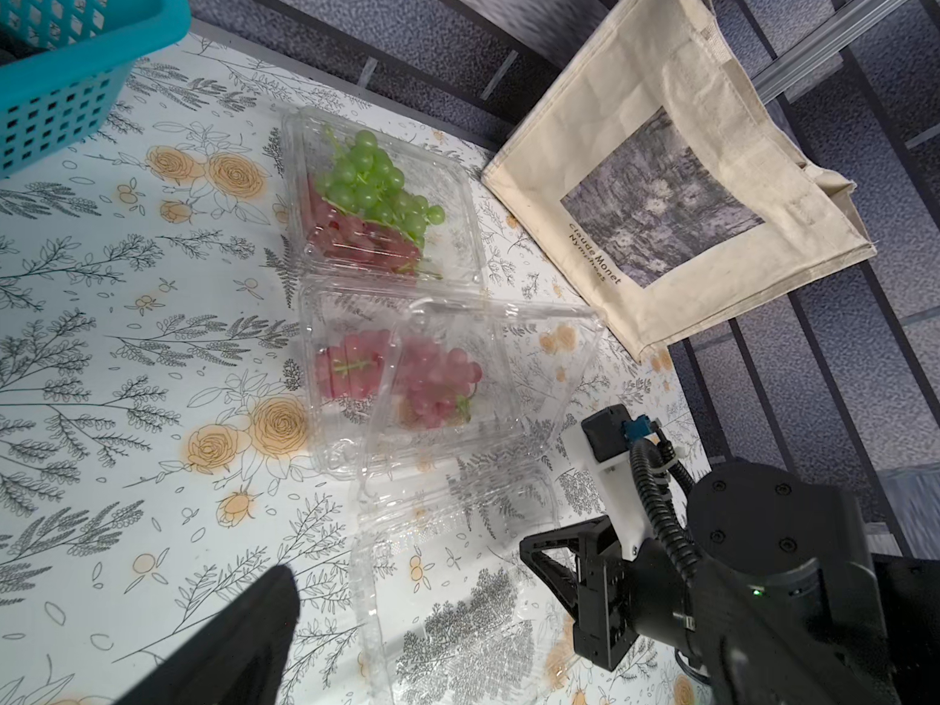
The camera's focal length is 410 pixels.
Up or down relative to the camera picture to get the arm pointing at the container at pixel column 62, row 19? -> Up.
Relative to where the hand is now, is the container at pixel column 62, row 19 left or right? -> Left.
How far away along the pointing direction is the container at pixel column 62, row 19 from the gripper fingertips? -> Around 9.5 inches.
